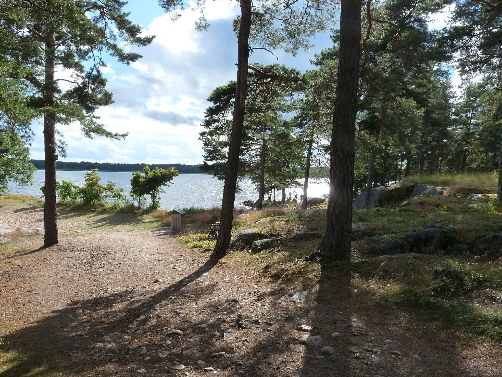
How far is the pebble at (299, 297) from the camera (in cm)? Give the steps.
Opposite edges: (290, 293), (307, 293)
Actual span ≈ 28.2 cm
Span in pixels = 307 − 290 = 17 px
Focal length ≈ 290 px
Depth = focal length × actual span ÷ span in pixels = 290 × 28.2 ÷ 17 = 481.1 cm
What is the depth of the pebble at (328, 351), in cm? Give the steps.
Opposite edges: (320, 351), (335, 351)
Actual span ≈ 17.0 cm
Span in pixels = 335 − 320 = 15 px
Depth = focal length × actual span ÷ span in pixels = 290 × 17.0 ÷ 15 = 328.7 cm
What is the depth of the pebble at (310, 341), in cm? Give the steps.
Opposite edges: (297, 340), (322, 341)
Actual span ≈ 29.0 cm
Span in pixels = √((322 − 297)² + (341 − 340)²) = 25 px
Depth = focal length × actual span ÷ span in pixels = 290 × 29.0 ÷ 25 = 336.4 cm
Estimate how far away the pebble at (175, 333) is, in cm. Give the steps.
Opposite edges: (166, 333), (183, 333)
Actual span ≈ 22.8 cm
Span in pixels = 183 − 166 = 17 px
Depth = focal length × actual span ÷ span in pixels = 290 × 22.8 ÷ 17 = 388.9 cm
